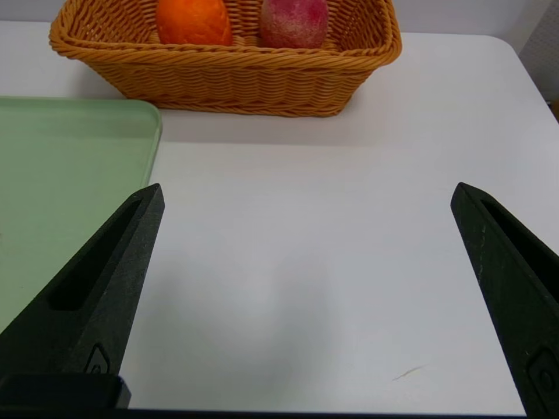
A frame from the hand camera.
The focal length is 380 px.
Q1. Find the depth of pixel (174, 356). Measure in inches. No need to be exact.
A1. 10

Q2. Find the depth of pixel (317, 131). Measure in inches. No need to be exact.
A2. 15

Q3. Find the depth of pixel (524, 34). Measure in inches. No need to be exact.
A3. 20

